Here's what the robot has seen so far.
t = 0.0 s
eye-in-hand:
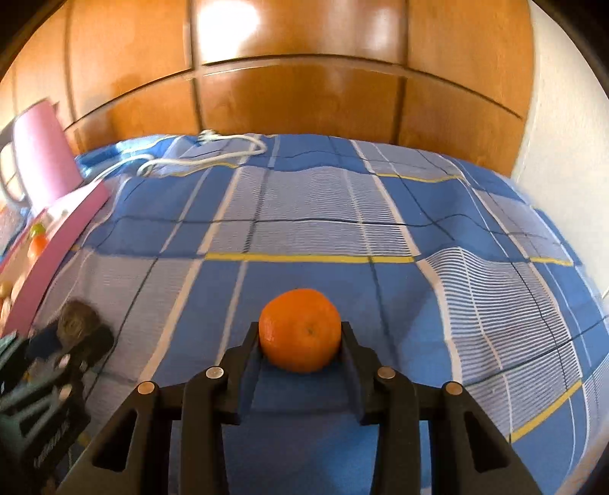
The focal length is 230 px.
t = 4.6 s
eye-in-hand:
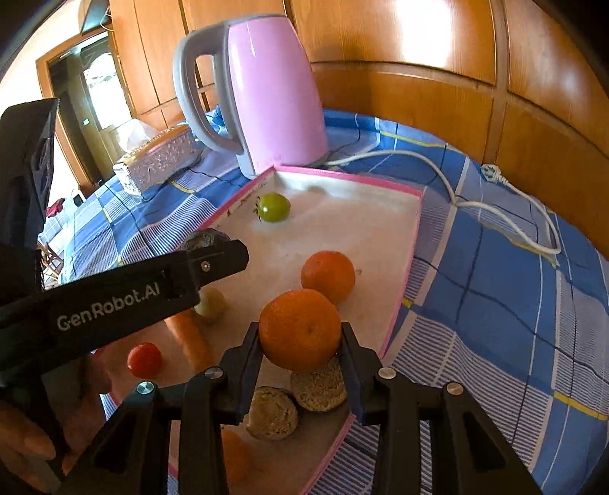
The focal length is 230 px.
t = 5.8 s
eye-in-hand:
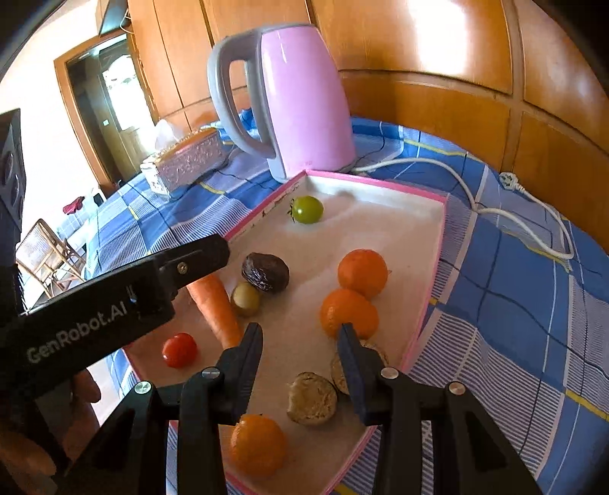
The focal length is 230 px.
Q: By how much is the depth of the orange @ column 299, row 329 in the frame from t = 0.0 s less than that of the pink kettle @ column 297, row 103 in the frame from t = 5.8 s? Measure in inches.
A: 5.5 inches
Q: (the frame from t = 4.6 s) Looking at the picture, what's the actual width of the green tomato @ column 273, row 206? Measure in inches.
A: 1.3 inches
